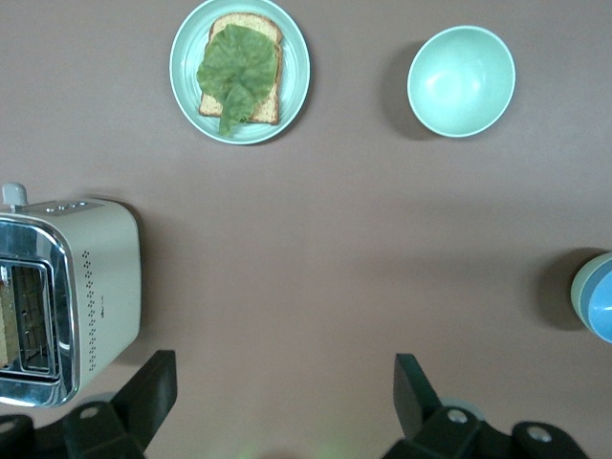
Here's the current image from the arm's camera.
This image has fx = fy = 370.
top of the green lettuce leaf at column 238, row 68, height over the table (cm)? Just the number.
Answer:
3.9
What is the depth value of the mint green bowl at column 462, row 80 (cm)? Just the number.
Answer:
50.8
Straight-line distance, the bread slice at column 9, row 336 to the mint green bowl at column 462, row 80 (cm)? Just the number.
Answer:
67.6
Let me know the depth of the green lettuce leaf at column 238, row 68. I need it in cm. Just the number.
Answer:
50.6
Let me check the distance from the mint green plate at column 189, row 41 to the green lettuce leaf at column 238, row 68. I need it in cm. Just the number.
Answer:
8.6
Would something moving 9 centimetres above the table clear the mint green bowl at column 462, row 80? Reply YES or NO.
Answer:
YES
